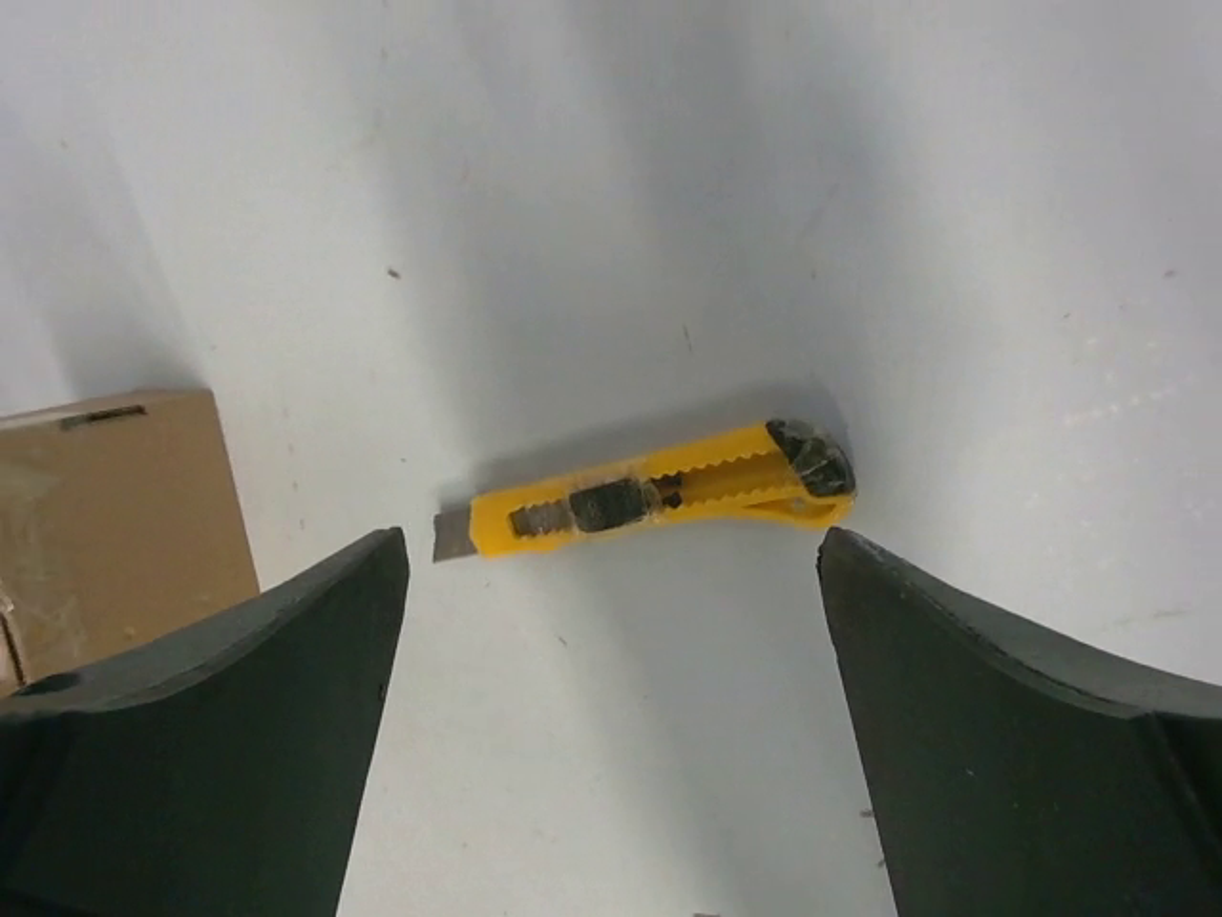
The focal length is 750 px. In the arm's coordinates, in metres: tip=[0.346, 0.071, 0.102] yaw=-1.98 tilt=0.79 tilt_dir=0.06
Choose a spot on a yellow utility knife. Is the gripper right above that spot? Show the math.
Yellow utility knife: pixel (778, 469)
Where the gripper would land: (728, 472)
Error right in the image ≈ 0.015 m
Error up in the image ≈ 0.002 m
Image right, in the arm's axes = (cos(yaw), sin(yaw)) = (cos(-1.98), sin(-1.98)) = (-0.398, -0.917)
Image up, in the arm's axes = (-sin(yaw), cos(yaw)) = (0.917, -0.398)
Move = error right × image right + error up × image up = 0.015 × (-0.398, -0.917) + 0.002 × (0.917, -0.398) = (-0.004, -0.015) m
Goal = tip + move = (0.346, 0.071) + (-0.004, -0.015) = (0.342, 0.056) m
Distance to move = √((-0.004)² + (-0.015)²) = 0.016 m
Lined up (within 0.02 m)? 0.016 < 0.02, so yes
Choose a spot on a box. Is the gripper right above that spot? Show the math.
Box: pixel (125, 545)
Where the gripper would land: (728, 472)
Error right in the image ≈ -0.207 m
Error up in the image ≈ -0.035 m
Image right, in the arm's axes = (cos(yaw), sin(yaw)) = (cos(-1.98), sin(-1.98)) = (-0.398, -0.917)
Image up, in the arm's axes = (-sin(yaw), cos(yaw)) = (0.917, -0.398)
Move = error right × image right + error up × image up = -0.207 × (-0.398, -0.917) + (-0.035) × (0.917, -0.398) = (0.050, 0.204) m
Goal = tip + move = (0.346, 0.071) + (0.050, 0.204) = (0.396, 0.275) m
Distance to move = √(0.050² + 0.204²) = 0.210 m
Lined up (within 0.02 m)? 0.210 ≥ 0.02, so no
